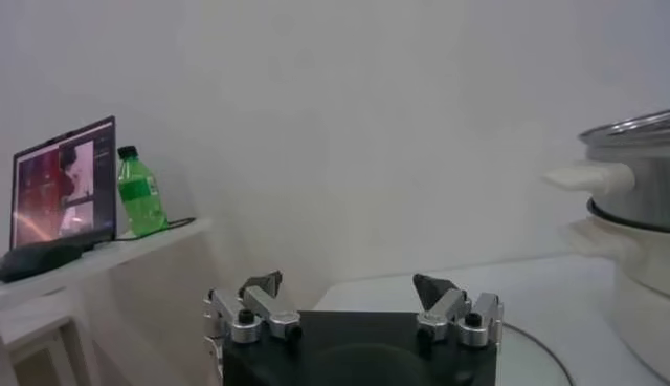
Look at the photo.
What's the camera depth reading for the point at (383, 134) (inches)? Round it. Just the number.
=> 26
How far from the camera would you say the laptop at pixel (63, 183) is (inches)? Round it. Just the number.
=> 30
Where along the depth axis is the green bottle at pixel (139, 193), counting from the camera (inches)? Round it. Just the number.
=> 25
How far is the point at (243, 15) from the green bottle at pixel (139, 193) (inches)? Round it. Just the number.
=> 17
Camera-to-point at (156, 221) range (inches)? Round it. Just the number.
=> 25
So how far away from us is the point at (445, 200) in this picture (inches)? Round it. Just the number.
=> 25
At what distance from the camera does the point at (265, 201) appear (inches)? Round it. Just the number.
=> 31
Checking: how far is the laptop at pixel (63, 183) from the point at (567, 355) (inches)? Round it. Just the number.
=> 38
